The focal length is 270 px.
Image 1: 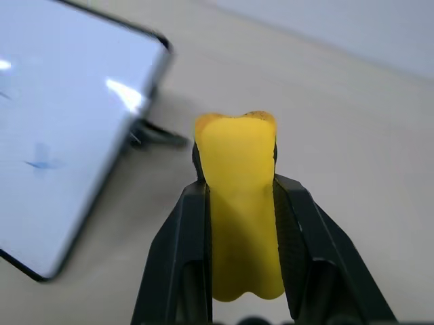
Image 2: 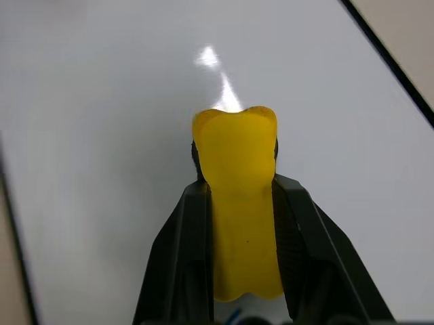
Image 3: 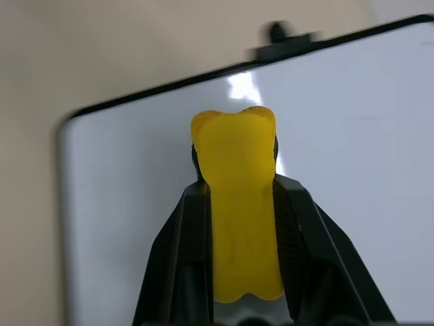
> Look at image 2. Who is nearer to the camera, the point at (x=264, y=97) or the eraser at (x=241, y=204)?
The eraser at (x=241, y=204) sits closer.
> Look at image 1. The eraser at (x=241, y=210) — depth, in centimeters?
It's about 8.8 cm away.
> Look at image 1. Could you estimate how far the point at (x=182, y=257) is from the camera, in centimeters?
I'd say 6.1 cm.
